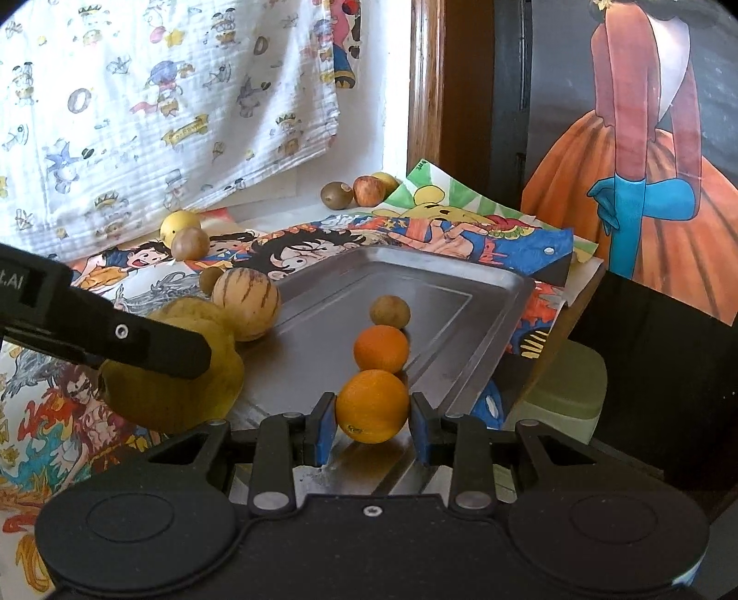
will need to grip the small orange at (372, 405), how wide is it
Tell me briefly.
3.0 centimetres, roughly.
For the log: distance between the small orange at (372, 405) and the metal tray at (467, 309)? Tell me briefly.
Looks like 16.9 centimetres.
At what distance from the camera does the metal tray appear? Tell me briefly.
27.1 centimetres from the camera.
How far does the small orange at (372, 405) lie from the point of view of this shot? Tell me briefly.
Estimated at 12.5 centimetres.
